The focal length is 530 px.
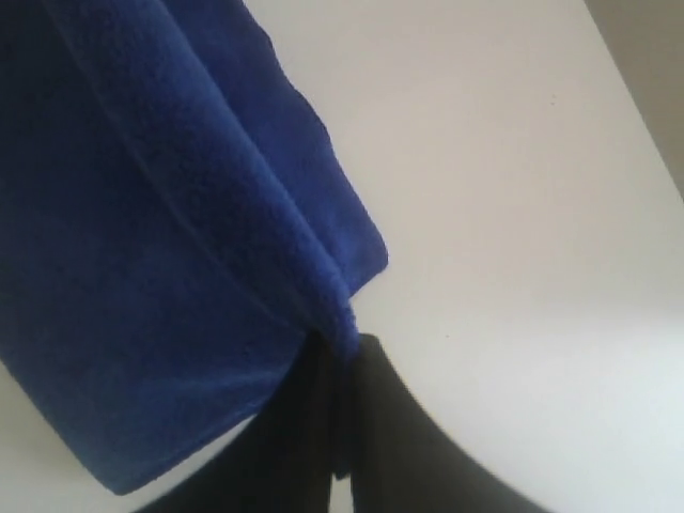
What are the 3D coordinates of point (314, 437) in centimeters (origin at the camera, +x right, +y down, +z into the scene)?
(-0.4, 3.0, 7.7)

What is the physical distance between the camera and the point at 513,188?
1.134 ft

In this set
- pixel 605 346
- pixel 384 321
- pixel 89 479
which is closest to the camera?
pixel 89 479

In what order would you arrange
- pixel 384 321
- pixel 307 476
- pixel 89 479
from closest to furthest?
pixel 307 476 < pixel 89 479 < pixel 384 321

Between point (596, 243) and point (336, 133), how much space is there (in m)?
0.211

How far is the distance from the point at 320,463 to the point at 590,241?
347 millimetres

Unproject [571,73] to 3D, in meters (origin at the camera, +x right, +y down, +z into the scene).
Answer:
(0.169, -0.119, 0.390)

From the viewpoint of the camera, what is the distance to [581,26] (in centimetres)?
40.5

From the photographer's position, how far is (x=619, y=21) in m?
0.428

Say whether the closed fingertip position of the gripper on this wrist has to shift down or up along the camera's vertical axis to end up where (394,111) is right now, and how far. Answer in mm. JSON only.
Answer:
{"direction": "up", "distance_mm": 105}

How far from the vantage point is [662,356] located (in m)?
0.387

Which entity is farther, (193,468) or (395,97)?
(395,97)

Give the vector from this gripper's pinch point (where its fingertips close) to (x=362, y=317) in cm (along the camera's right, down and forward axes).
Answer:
(1.2, 1.2, 15.9)

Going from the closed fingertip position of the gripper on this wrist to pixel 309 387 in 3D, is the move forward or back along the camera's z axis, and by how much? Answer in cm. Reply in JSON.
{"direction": "back", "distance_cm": 3.0}

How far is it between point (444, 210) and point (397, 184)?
0.117ft

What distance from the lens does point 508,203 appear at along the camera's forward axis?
0.341 m

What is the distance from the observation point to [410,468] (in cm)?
6.8

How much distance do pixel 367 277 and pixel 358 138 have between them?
7.9 cm

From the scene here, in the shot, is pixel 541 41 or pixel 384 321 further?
pixel 541 41

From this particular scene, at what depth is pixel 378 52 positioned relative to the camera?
1.022 ft

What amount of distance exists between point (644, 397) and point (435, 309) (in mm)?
187

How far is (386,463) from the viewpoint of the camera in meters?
0.070

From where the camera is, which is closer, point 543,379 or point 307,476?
point 307,476

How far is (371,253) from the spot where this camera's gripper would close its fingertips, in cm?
16.0

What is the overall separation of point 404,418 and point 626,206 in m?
0.377

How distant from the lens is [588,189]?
379mm

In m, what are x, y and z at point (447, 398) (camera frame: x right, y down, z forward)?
(0.060, 0.091, 0.296)
